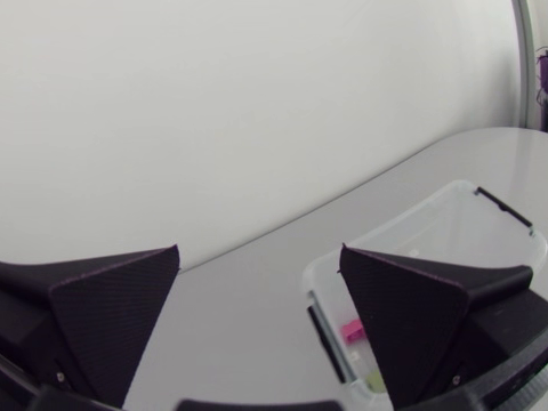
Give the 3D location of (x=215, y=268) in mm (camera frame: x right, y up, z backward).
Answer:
(-139, -154, -597)

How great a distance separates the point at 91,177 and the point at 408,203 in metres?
0.712

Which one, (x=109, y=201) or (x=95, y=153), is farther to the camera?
(x=109, y=201)

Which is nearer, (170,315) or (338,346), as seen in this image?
(338,346)

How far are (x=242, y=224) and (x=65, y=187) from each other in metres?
0.431

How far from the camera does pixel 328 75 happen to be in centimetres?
51.4

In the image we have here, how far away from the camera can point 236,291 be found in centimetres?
52.5

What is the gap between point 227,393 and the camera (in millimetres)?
343

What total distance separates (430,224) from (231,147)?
1.320ft

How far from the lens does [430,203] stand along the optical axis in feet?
1.023

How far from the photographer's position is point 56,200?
43.4 cm

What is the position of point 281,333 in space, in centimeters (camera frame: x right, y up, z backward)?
(1.6, -22.7, -41.7)

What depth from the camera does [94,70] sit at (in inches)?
13.87

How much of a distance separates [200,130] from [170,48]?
17.7 centimetres

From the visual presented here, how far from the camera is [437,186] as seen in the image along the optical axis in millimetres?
559

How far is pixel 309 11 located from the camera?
42.9cm

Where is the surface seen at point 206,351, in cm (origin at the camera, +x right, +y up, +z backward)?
(-12.3, -27.7, -42.1)

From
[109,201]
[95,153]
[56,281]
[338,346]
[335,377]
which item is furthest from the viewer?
[109,201]

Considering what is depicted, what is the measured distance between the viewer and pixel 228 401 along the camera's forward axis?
1.086ft

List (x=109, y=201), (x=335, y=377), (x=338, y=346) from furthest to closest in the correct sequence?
(x=109, y=201) > (x=335, y=377) > (x=338, y=346)

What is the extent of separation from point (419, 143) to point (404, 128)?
9.7 cm

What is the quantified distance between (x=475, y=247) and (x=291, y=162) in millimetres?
424

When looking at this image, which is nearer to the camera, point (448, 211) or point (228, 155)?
point (448, 211)
